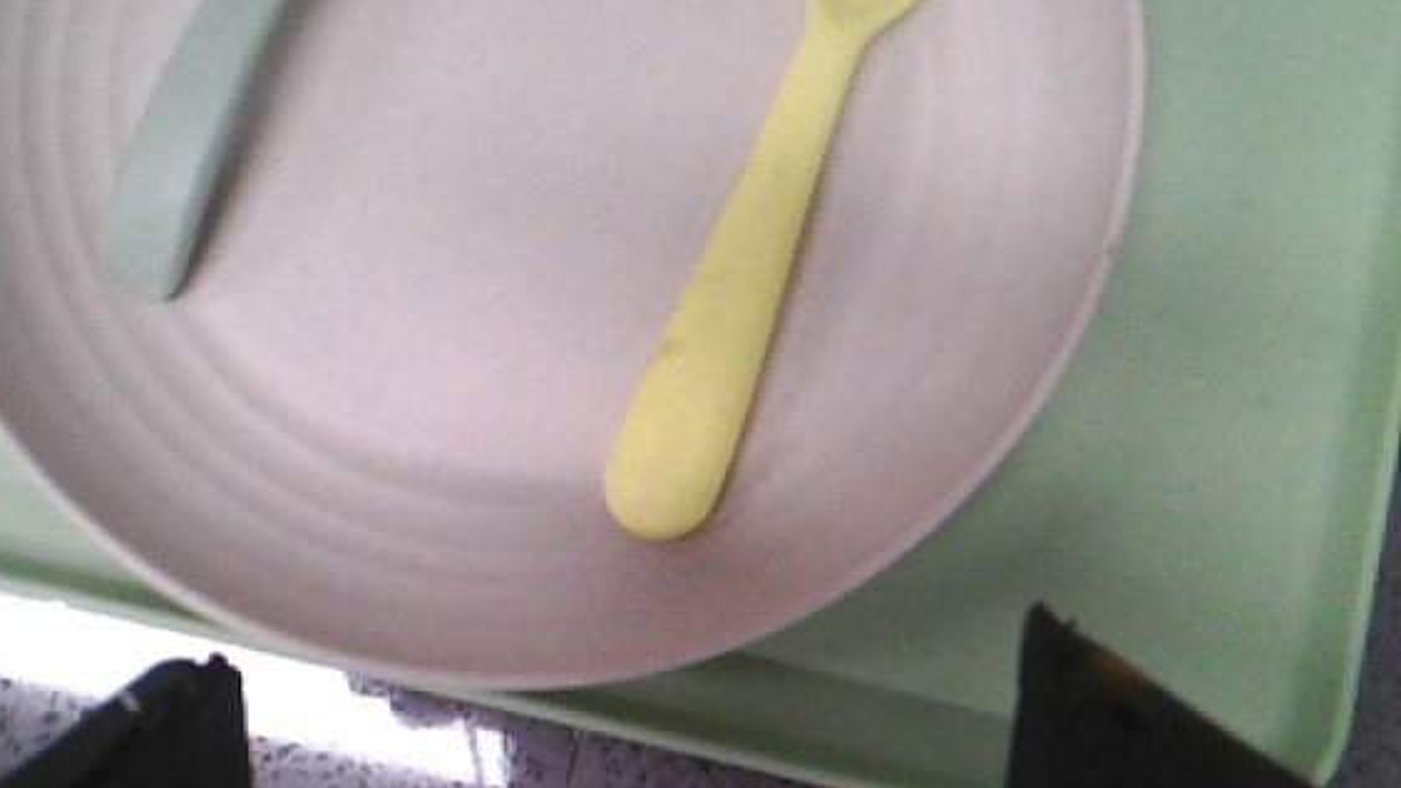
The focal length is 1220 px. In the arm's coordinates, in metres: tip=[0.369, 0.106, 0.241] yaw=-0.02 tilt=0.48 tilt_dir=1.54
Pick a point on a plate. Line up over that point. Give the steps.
Plate: at (339, 446)
Going straight down, the gripper lands at: (622, 656)
Error right in the picture ≈ -0.055 m
Error up in the picture ≈ 0.040 m
Picture right, in the arm's axes = (cos(yaw), sin(yaw)) = (cos(-0.02), sin(-0.02)) = (1.000, -0.020)
Picture up, in the arm's axes = (-sin(yaw), cos(yaw)) = (0.020, 1.000)
Move = error right × picture right + error up × picture up = -0.055 × (1.000, -0.020) + 0.040 × (0.020, 1.000) = (-0.054, 0.041) m
Goal = tip + move = (0.369, 0.106) + (-0.054, 0.041) = (0.315, 0.147) m
Distance to move = √((-0.054)² + 0.041²) = 0.068 m
Lined up already (within 0.02 m)? 0.068 ≥ 0.02, so no
